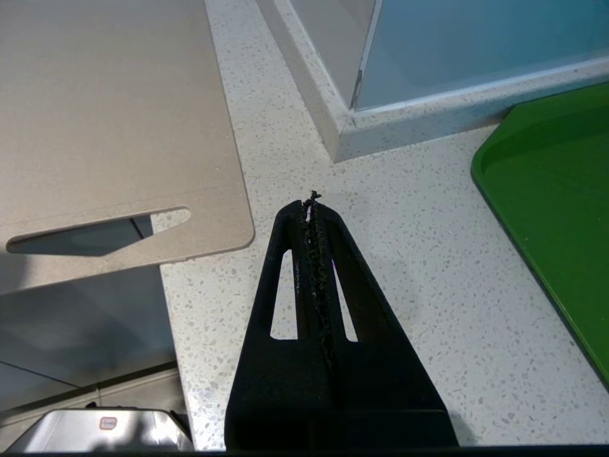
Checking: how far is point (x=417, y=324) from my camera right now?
36.6 centimeters.
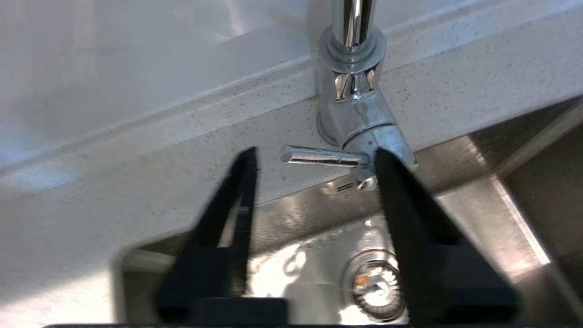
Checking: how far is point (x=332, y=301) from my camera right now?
40.6 centimeters.
